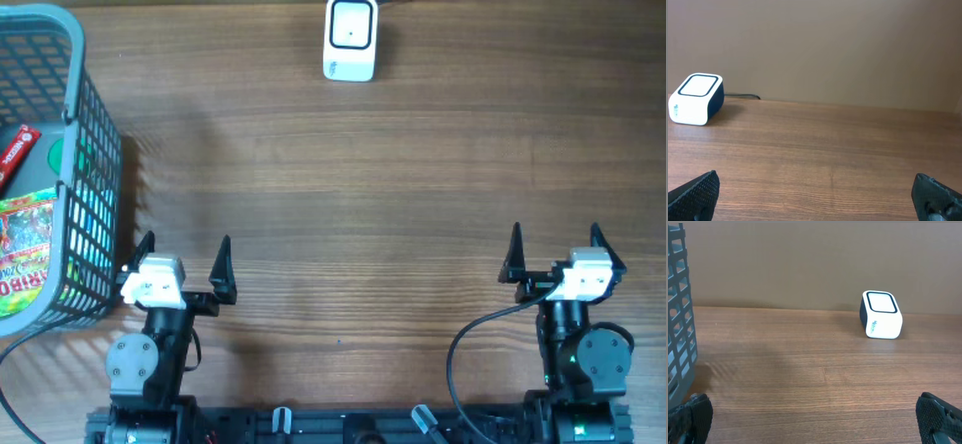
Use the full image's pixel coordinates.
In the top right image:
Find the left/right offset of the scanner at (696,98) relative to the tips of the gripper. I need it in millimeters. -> left 271 millimeters
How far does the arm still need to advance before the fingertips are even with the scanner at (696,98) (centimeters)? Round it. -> about 34 centimeters
